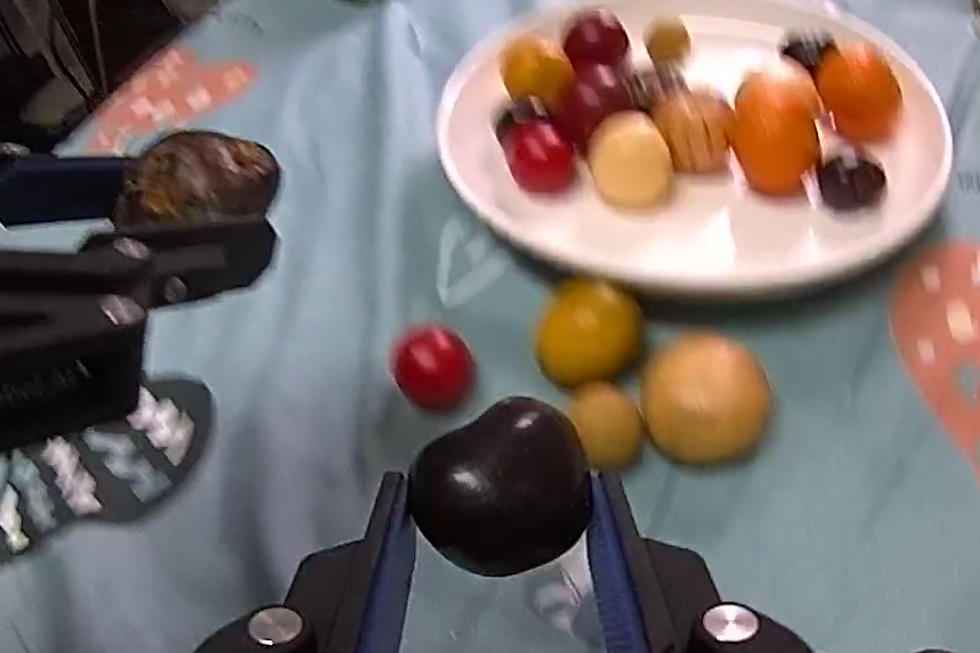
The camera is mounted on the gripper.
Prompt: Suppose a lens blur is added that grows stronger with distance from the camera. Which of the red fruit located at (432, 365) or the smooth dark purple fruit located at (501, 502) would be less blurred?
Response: The smooth dark purple fruit

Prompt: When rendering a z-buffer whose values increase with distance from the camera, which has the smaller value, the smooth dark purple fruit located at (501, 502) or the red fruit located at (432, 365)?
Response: The smooth dark purple fruit

